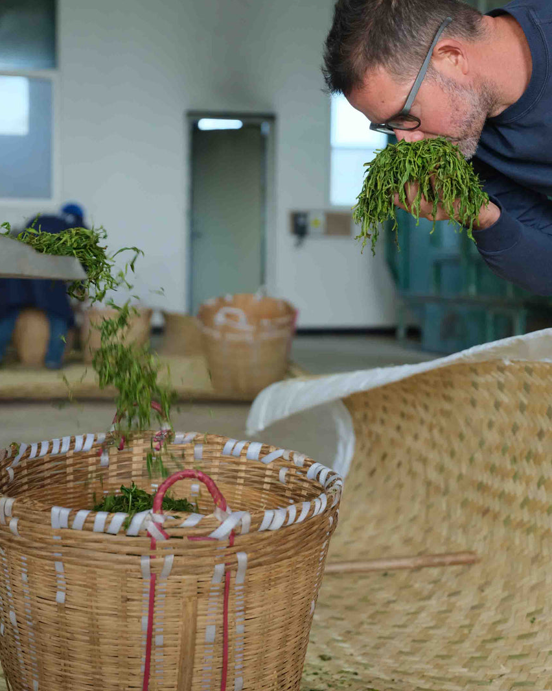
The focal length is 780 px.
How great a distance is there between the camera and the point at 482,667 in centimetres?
137

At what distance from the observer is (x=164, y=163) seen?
22.2ft

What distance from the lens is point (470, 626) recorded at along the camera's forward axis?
153cm

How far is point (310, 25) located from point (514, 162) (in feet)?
19.4

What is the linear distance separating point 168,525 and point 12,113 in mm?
6444

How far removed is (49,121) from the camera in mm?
6623

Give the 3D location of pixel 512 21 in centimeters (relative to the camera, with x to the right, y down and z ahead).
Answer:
(40, -55, 131)

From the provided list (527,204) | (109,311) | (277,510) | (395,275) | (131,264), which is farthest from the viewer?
(395,275)

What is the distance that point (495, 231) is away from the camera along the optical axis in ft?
4.37

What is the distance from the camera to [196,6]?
260 inches

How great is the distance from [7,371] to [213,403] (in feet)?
4.51

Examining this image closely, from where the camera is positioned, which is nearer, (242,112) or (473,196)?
(473,196)

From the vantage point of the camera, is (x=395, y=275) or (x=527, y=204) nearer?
(x=527, y=204)

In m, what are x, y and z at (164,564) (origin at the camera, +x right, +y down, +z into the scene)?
(-0.12, 0.23, 0.84)

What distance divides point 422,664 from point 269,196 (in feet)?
19.5

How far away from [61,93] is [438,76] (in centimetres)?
590

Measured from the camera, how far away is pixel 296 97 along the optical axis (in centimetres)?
683

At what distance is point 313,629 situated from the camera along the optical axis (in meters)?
1.50

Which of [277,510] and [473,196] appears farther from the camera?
[473,196]

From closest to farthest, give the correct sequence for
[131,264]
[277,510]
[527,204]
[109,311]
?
[277,510]
[131,264]
[527,204]
[109,311]

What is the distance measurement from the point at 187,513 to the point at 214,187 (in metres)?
6.33

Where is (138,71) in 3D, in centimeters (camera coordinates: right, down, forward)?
(-117, -233, 662)

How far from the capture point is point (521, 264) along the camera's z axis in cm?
141
